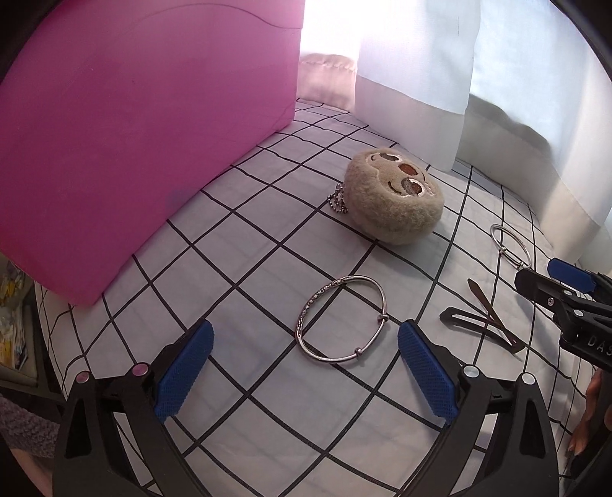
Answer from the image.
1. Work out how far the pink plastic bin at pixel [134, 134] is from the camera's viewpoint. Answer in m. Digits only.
0.093
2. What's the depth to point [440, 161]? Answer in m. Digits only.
0.203
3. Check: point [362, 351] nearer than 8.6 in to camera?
yes
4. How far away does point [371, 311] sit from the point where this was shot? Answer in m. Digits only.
0.123
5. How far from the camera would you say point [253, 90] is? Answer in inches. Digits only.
6.3
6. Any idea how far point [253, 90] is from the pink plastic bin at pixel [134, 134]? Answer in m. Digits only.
0.112
